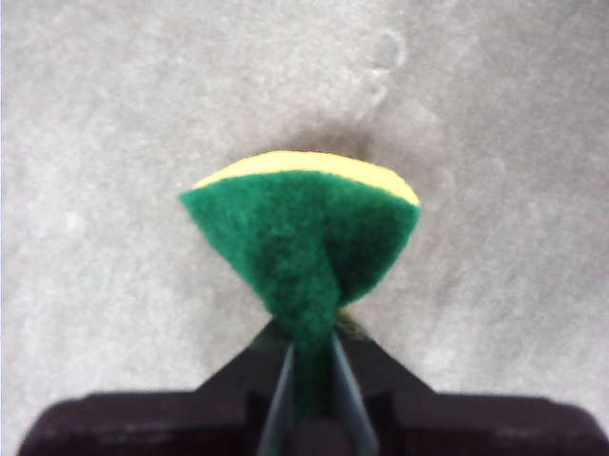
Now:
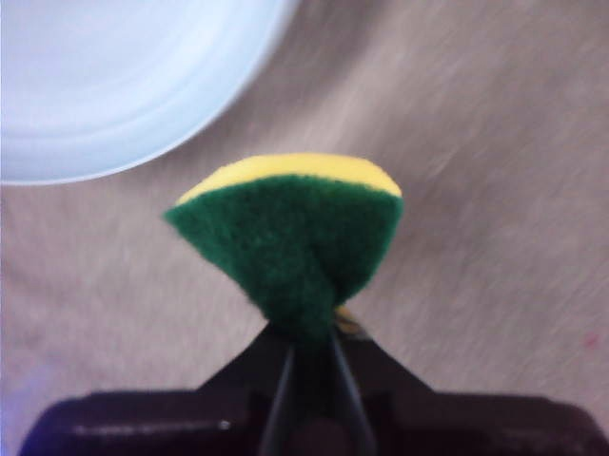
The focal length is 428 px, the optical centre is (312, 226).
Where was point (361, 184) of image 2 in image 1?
moved
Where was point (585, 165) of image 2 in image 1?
out of view
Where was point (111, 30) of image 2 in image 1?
out of view
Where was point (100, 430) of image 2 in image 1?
on the gripper
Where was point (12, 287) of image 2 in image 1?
out of view
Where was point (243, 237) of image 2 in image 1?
moved
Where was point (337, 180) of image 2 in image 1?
moved
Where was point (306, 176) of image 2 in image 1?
moved
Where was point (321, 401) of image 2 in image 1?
on the gripper
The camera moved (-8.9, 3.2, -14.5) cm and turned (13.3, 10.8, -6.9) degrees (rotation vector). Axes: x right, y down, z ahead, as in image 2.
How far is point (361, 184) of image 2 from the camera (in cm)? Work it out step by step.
In image 1: it moved, so can't triangulate
Estimated depth: about 11.7 cm
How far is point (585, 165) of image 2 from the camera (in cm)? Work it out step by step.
In image 1: out of view, so can't triangulate
Estimated depth: about 30.3 cm
